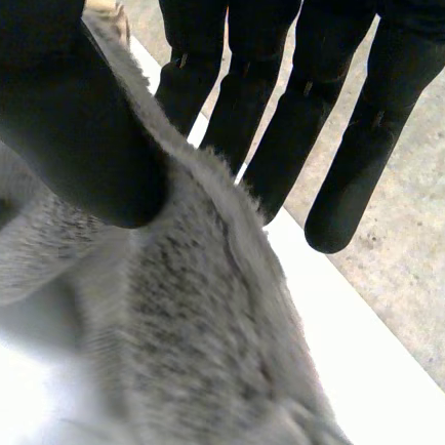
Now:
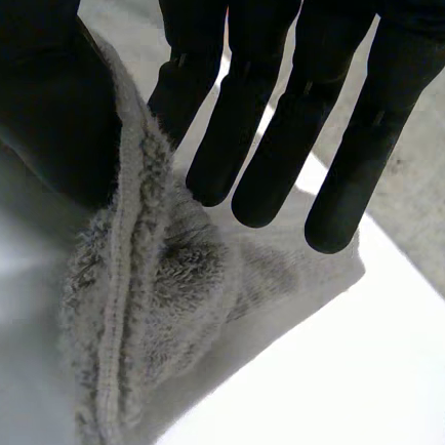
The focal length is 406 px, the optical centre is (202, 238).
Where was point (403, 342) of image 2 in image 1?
[360, 422]
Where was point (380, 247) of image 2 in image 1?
[356, 320]
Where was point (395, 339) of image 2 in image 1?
[352, 420]
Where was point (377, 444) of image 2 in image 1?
out of view
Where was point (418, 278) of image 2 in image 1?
[393, 345]
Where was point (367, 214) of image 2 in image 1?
[348, 284]
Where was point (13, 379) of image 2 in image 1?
out of view
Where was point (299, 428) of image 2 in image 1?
out of view
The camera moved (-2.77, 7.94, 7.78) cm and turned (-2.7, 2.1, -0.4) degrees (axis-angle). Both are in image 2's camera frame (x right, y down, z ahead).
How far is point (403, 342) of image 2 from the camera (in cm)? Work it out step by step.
In image 1: (360, 422)
Lens distortion: small
Without the rotation = (360, 422) rotated by (2.7, -2.1, 0.4) degrees = (339, 398)
Disparity in x = 339 - 403 = -64 px
Pixels from centre = 339 - 202 = 137 px
Depth = (focal length * move right - pixels from centre * move ahead) / disparity = (406 * (-2.77) - 137 * 7.78) / (-64) = (-1124.62 - 1065.86) / (-64) = -2190.48 / (-64) = 34.2 cm
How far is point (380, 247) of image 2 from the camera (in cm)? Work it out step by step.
In image 1: (356, 320)
Lens distortion: small
Without the rotation = (356, 320) rotated by (2.7, -2.1, 0.4) degrees = (338, 300)
Disparity in y = 300 - 247 = 53 px
Pixels from centre = 300 - 238 = 62 px
Depth = (focal length * move down - pixels from centre * move ahead) / disparity = (406 * 7.94 - 62 * 7.78) / 53 = (3223.64 - 482.36) / 53 = 2741.28 / 53 = 51.7 cm
